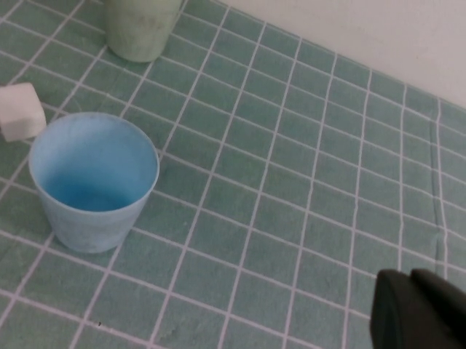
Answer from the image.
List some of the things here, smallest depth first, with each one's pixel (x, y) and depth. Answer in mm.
light blue cup: [94, 174], 340 mm
white block: [22, 113], 353 mm

